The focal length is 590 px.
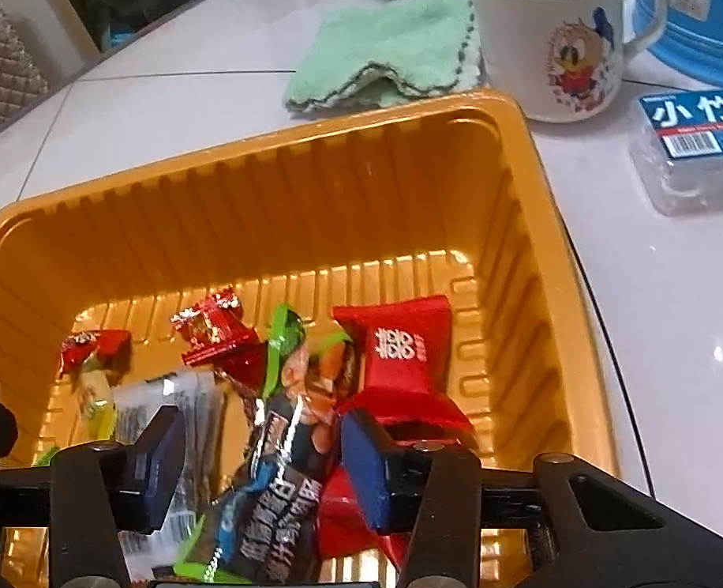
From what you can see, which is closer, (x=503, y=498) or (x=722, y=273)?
(x=503, y=498)

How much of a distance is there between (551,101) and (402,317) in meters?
0.146

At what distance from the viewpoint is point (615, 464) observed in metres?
0.136

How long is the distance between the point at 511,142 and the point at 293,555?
0.166m

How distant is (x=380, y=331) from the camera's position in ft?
0.713

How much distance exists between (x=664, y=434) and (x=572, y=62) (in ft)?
0.578

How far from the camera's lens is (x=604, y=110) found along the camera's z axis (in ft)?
1.006

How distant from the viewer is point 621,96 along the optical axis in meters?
0.310

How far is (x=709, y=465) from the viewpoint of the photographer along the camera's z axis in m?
0.187

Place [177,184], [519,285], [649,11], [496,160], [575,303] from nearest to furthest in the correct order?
[575,303]
[519,285]
[496,160]
[177,184]
[649,11]

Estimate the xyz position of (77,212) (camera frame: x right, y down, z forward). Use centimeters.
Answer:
(-13.9, -4.0, 26.6)

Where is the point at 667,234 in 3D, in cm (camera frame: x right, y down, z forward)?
(14.5, -2.6, 25.1)

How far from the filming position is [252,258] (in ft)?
0.918

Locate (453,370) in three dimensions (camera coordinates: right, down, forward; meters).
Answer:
(0.037, 0.030, 0.234)

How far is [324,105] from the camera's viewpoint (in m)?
0.350

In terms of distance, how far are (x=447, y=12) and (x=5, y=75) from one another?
0.945 m

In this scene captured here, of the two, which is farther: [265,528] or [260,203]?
[260,203]

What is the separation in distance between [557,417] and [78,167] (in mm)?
392

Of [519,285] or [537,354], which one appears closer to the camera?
[537,354]

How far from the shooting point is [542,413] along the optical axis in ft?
0.543

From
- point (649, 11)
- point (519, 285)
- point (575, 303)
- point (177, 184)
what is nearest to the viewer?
point (575, 303)

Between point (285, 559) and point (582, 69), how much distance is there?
25.5cm

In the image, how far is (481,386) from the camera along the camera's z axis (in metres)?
0.227
